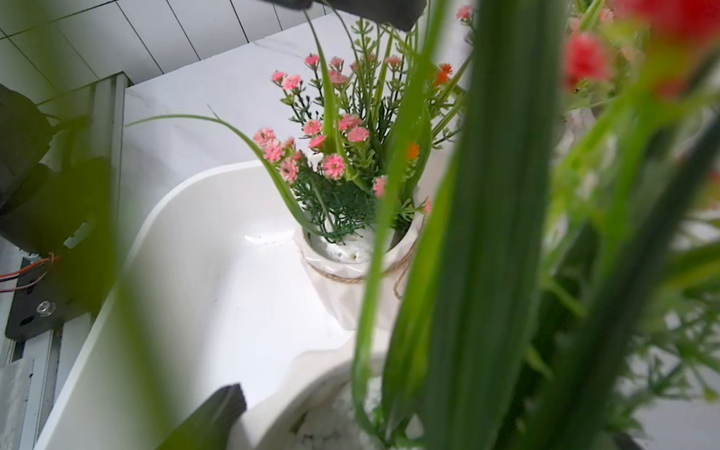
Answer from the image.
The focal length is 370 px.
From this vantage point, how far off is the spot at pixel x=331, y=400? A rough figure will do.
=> 10 cm
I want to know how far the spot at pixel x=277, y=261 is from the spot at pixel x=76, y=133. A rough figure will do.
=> 39 cm
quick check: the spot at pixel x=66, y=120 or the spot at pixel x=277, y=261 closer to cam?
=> The spot at pixel x=277, y=261
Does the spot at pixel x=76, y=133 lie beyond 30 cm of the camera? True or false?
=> True
